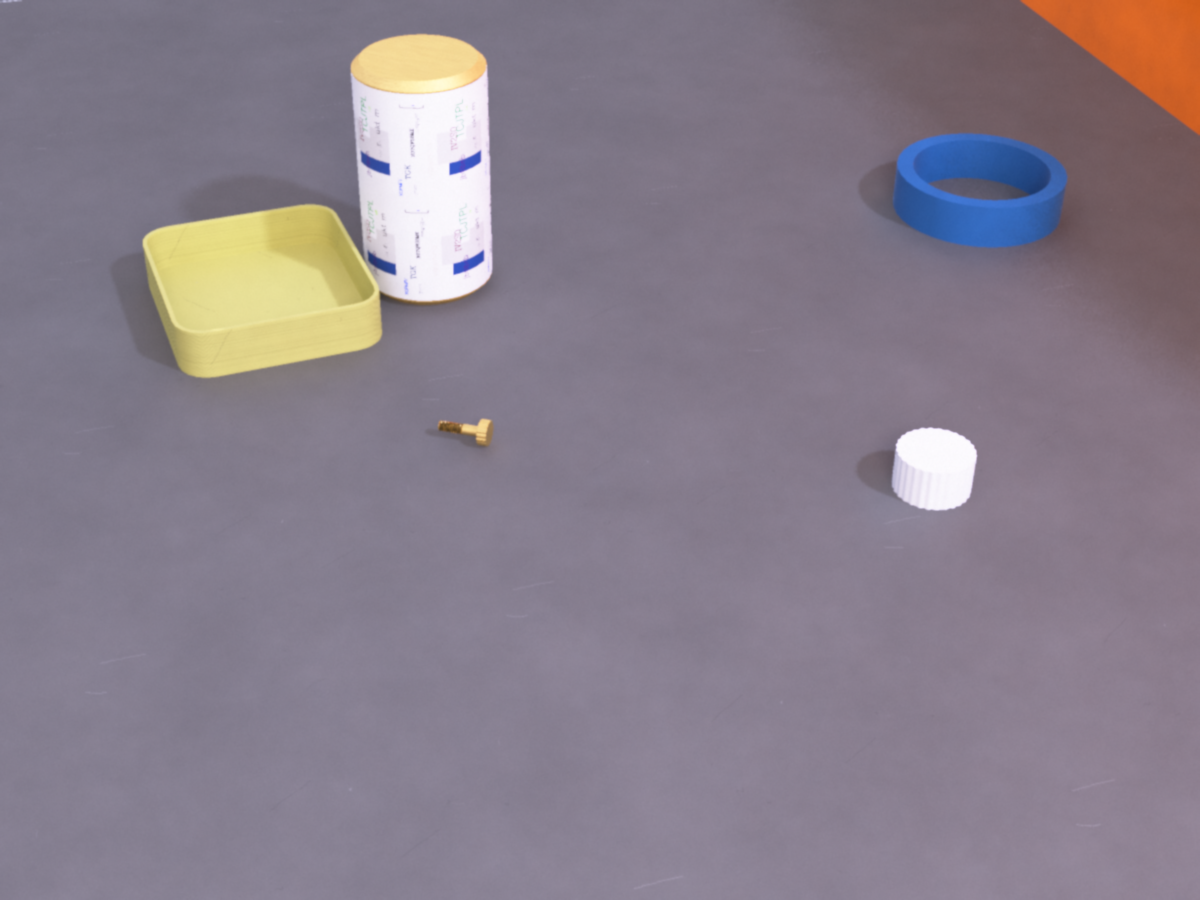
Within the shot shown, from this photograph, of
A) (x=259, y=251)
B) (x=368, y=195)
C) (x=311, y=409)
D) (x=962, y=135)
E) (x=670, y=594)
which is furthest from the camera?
(x=962, y=135)

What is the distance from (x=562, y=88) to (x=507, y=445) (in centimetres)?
40.1

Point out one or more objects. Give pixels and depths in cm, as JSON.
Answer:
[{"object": "can", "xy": [423, 167], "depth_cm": 87.0}]

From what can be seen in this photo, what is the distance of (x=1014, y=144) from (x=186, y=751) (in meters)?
0.610

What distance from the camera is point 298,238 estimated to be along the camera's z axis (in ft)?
3.155

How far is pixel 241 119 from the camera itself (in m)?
1.100

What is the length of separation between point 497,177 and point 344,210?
0.309 feet

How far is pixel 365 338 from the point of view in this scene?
88.0 cm

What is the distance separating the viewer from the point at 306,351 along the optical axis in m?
0.871

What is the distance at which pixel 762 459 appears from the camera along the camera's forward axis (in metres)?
0.809

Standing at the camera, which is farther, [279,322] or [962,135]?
[962,135]

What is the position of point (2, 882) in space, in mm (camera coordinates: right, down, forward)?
(-200, 145, 601)

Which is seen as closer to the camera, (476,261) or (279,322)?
(279,322)

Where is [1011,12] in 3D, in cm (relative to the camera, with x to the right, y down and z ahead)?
(28.9, -30.8, 126.2)

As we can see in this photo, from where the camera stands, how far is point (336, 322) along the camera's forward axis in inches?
34.19

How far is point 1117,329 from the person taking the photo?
907mm

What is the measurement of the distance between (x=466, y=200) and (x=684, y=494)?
8.06 inches

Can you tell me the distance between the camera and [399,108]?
0.853 meters
